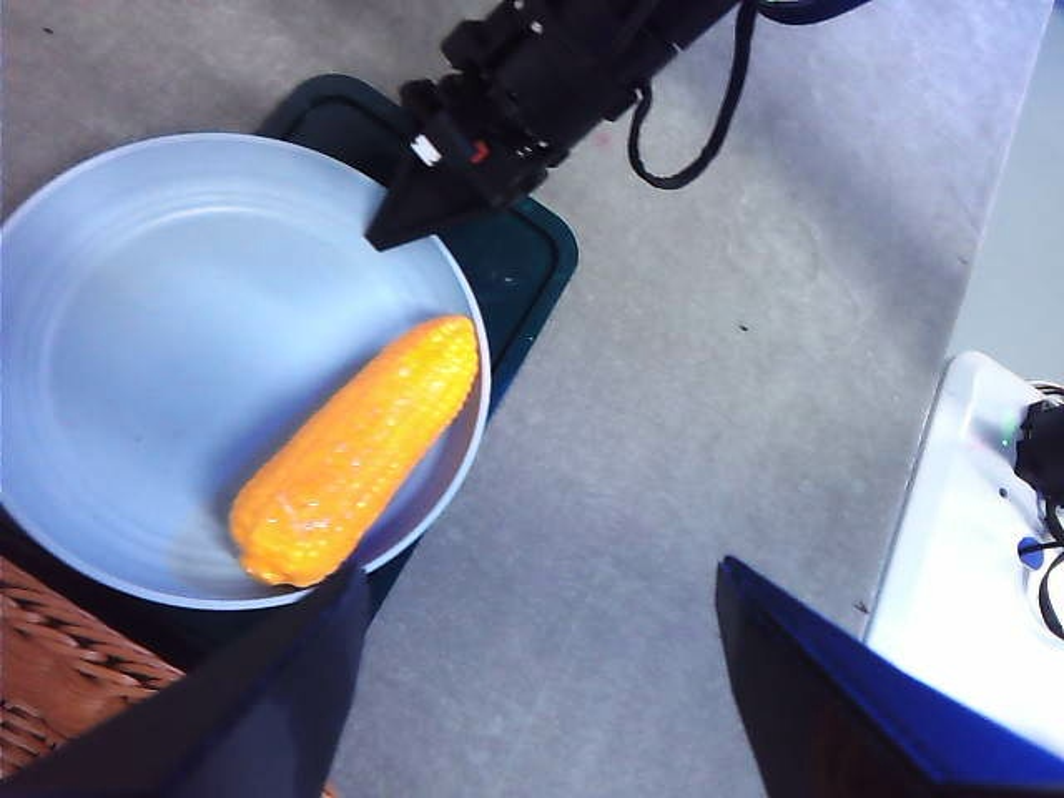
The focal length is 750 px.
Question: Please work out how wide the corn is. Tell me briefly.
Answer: It's about 1.8 in across.

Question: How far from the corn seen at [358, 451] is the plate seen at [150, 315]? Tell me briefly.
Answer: Best guess: 4.5 in.

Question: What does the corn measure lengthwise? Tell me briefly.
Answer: About 5.2 in, I think.

